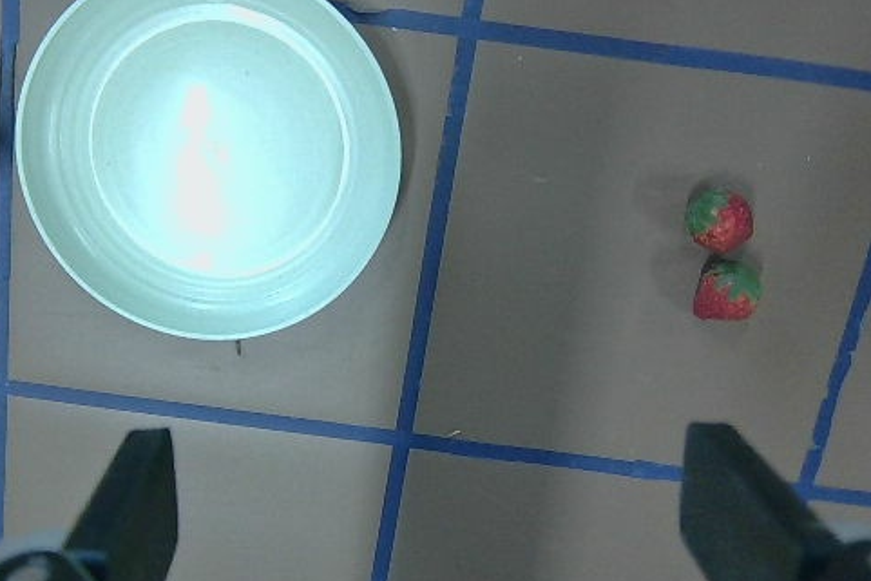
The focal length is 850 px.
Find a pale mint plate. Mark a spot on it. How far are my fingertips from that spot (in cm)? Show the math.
Where the fingertips would meet: pixel (426, 445), depth ≈ 15.9 cm
Pale mint plate: pixel (209, 133), depth ≈ 44.5 cm
Forward = object depth − fingertip depth = 44.5 − 15.9 = 28.6 cm
Right of the fingertips ≈ -9.4 cm
Down from the fingertips ≈ -9.5 cm
Straight-line distance = √(forward² + right² + down²) = √(28.6² + (-9.4)² + (-9.5)²) = 31.6 cm
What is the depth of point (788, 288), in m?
0.467
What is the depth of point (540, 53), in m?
0.437
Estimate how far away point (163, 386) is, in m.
0.490
